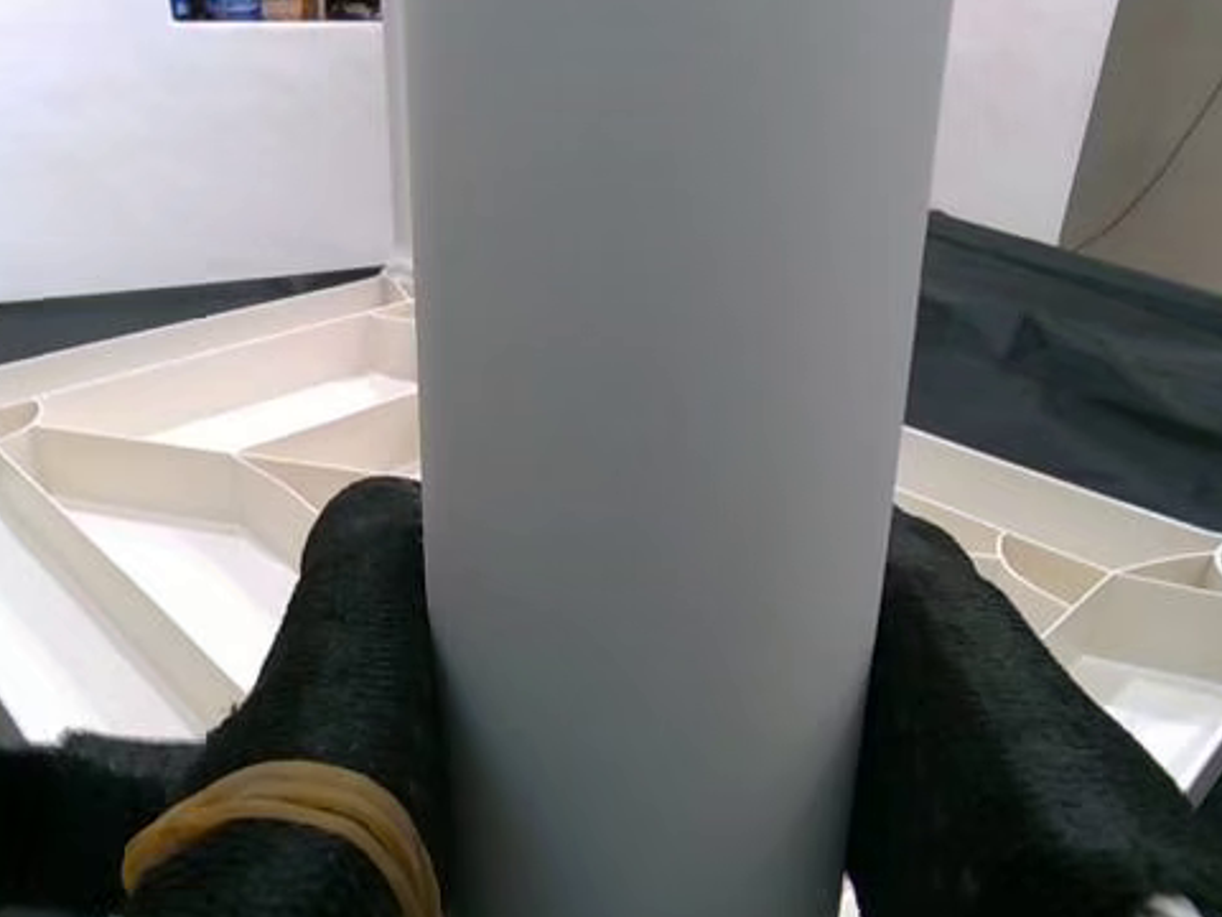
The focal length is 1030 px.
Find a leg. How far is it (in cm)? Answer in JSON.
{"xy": [673, 419], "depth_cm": 6.0}
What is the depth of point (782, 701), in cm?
6.7
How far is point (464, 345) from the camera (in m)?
0.065
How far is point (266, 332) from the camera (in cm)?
54.7
